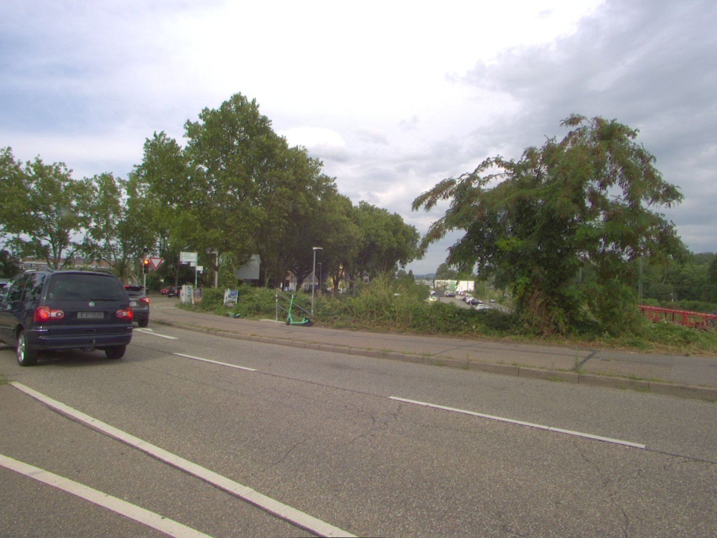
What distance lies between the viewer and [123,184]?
6367cm

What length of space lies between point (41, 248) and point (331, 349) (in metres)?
54.0

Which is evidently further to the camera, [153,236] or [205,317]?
[153,236]

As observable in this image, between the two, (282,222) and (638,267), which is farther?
(282,222)

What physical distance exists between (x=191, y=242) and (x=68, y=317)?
1391 inches

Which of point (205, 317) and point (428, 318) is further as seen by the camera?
point (205, 317)

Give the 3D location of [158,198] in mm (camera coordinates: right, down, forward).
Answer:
(-19390, -6562, 41694)

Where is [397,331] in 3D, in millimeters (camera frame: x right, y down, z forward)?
(1217, 1918, 14061)

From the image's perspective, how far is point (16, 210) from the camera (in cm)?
4161

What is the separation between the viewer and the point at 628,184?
10.0 meters

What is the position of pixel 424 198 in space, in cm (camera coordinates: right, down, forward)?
(202, -207, 1373)

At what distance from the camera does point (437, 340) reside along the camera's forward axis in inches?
486

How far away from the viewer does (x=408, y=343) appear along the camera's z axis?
1170 cm

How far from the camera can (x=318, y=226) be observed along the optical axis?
5346cm

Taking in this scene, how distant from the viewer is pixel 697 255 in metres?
10.4

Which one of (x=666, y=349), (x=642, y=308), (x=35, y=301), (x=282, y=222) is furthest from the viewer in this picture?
(x=282, y=222)

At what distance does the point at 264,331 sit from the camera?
14.5 metres

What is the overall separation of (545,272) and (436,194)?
405 centimetres

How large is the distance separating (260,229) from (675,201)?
4159 cm

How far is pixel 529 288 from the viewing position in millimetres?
12240

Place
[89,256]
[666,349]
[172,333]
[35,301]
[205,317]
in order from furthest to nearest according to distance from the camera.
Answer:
[89,256]
[205,317]
[172,333]
[666,349]
[35,301]

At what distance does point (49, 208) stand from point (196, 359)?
5270cm

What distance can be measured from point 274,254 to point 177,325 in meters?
40.1
